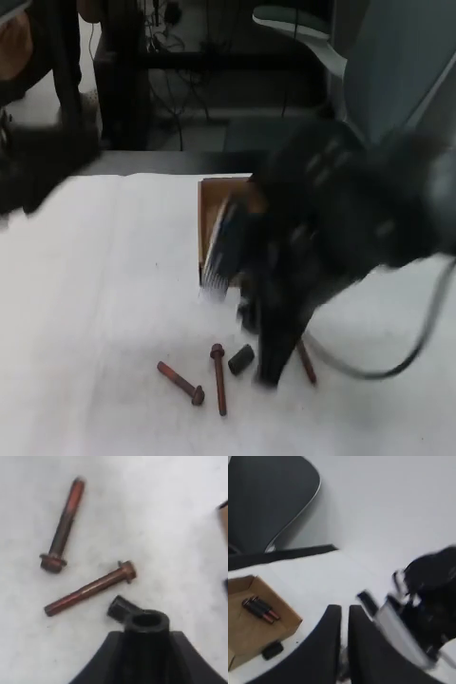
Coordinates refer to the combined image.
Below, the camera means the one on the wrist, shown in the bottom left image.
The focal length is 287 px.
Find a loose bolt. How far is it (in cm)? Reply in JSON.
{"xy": [90, 588], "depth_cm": 21.9}
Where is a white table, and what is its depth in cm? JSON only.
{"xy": [4, 638], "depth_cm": 21.3}
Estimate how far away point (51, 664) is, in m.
0.219
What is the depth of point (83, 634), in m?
0.226
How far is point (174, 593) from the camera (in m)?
0.245
